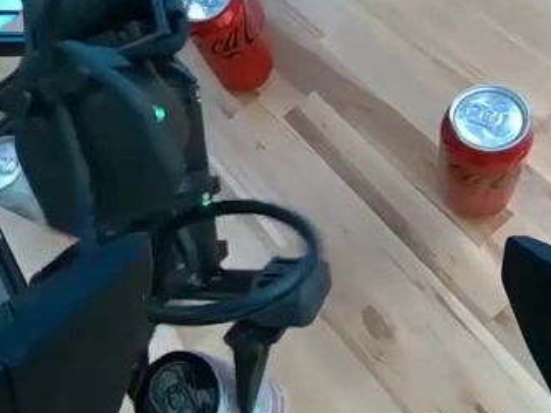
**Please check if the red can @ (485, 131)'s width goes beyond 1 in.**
Yes.

